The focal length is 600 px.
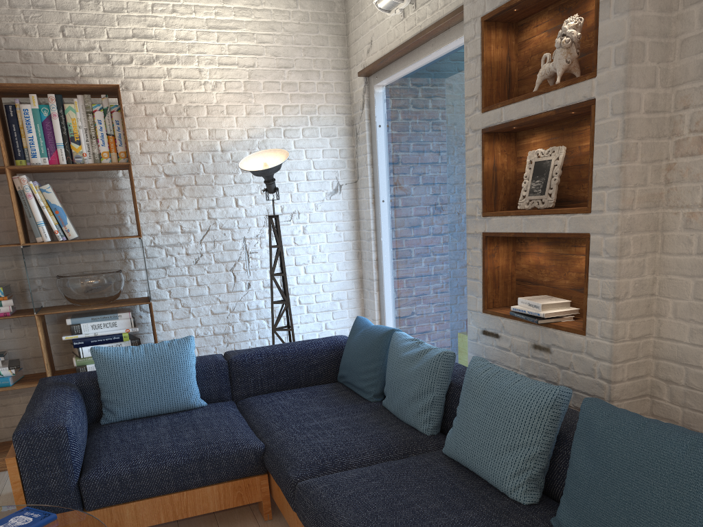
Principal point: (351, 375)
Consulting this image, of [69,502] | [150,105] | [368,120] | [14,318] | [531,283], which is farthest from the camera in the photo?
[368,120]

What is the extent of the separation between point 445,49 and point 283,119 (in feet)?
4.52

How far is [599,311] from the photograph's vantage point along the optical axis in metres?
2.13

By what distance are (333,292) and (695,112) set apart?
3.00 meters

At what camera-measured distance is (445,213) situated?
3.53m

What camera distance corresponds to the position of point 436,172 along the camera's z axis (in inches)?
140

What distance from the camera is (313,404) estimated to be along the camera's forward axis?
3.17 metres

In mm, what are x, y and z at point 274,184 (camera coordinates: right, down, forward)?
(-497, -1239, 3886)

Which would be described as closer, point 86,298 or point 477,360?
point 477,360

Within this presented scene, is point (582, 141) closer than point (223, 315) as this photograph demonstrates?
Yes

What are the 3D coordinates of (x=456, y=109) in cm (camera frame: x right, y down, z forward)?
(57, -145, 326)

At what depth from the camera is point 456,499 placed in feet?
6.64

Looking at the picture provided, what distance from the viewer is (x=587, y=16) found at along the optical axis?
2202 millimetres

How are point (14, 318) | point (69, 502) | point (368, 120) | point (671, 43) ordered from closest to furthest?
point (671, 43) < point (69, 502) < point (14, 318) < point (368, 120)

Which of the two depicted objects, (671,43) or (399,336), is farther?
(399,336)

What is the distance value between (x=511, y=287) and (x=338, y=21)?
259 centimetres

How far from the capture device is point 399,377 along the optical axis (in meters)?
2.82

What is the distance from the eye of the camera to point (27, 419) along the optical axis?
2.50m

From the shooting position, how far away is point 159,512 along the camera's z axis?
2.64 metres

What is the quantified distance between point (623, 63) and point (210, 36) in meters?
2.96

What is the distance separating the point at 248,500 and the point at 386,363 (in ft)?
3.25

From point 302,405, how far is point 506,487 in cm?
143

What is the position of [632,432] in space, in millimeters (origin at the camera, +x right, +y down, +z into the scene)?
(745, 153, 1587)
